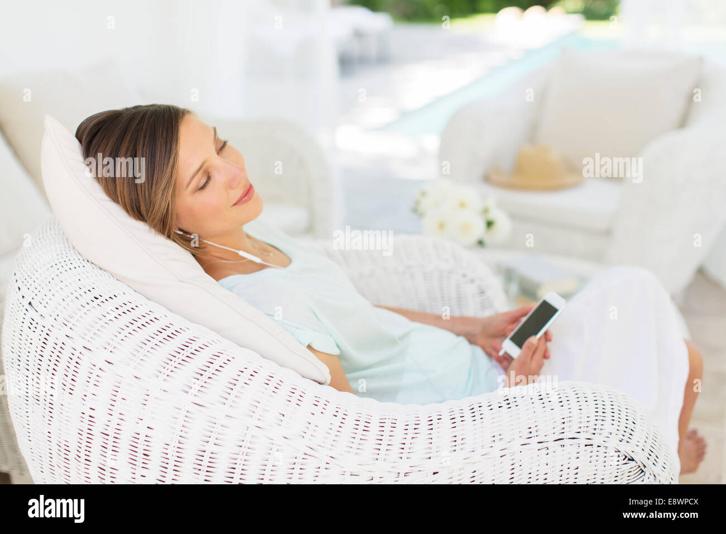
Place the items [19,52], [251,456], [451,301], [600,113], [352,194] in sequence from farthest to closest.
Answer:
[352,194]
[600,113]
[19,52]
[451,301]
[251,456]

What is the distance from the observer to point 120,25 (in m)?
2.54

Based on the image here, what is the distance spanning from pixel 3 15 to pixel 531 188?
1927 mm

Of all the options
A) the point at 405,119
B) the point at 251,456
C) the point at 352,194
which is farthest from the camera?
the point at 405,119

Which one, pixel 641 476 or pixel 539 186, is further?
pixel 539 186

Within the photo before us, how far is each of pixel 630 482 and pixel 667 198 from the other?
4.80 feet

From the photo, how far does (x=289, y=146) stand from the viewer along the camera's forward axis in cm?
225

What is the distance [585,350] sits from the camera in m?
1.23

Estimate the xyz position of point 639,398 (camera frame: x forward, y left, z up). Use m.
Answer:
(1.15, -0.51, -0.24)

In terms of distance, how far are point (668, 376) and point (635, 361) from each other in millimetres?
63

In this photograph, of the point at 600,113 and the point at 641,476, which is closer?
the point at 641,476

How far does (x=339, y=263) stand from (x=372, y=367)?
0.35 metres

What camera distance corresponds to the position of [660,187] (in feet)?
6.77

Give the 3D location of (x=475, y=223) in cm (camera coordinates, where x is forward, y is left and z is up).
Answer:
(170, -31, 12)

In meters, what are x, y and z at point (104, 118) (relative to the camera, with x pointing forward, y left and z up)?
(0.97, 0.40, 0.23)

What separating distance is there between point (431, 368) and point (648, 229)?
4.16 ft

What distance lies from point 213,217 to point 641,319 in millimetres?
860

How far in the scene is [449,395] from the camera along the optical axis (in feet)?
3.88

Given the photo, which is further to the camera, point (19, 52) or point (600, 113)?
point (600, 113)

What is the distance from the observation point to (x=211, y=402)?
2.50 feet

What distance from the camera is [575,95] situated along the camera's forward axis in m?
2.60

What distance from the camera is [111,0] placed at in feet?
8.13

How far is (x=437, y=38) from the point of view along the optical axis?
30.7 ft
